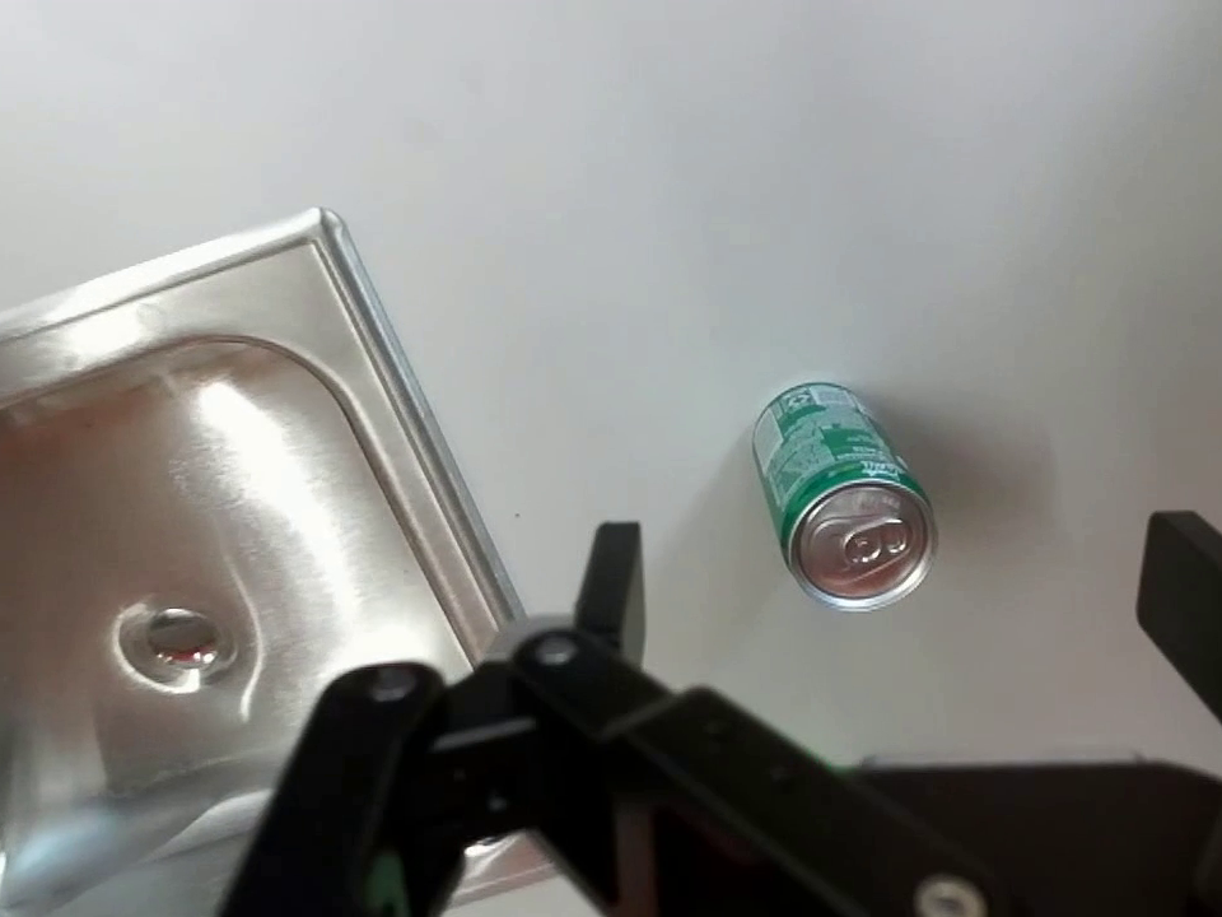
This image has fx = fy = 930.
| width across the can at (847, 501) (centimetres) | 5.2 |
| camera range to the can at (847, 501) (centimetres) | 33.0 |
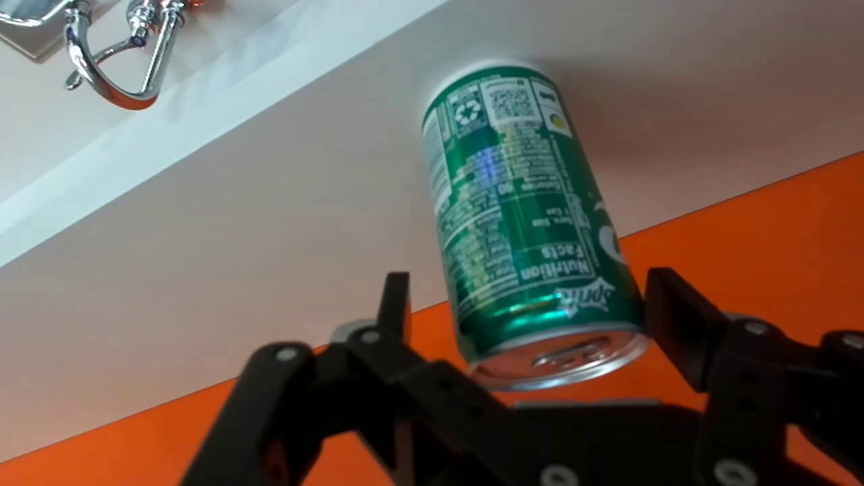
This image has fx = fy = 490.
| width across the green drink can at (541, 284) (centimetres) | 5.4 |
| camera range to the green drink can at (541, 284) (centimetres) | 13.7 |
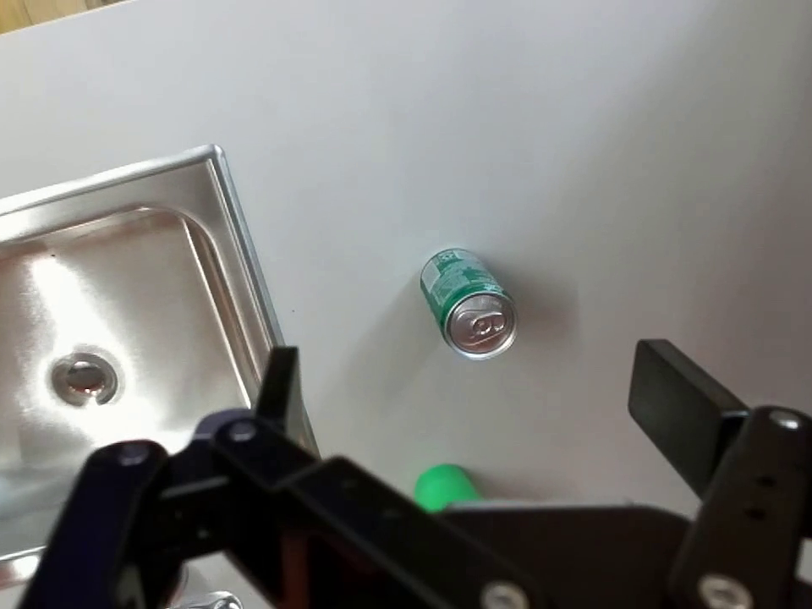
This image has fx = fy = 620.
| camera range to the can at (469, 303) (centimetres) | 43.9 |
